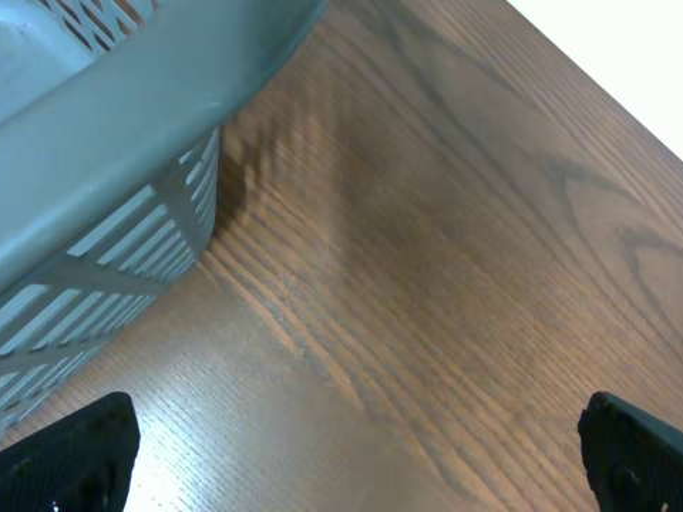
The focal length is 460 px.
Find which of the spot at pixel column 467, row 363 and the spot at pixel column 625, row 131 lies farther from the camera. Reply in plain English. Farther: the spot at pixel column 625, row 131
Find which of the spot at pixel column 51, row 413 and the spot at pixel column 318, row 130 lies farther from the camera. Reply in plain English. Farther: the spot at pixel column 318, row 130
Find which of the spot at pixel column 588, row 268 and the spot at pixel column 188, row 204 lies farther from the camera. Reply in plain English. Farther: the spot at pixel column 588, row 268
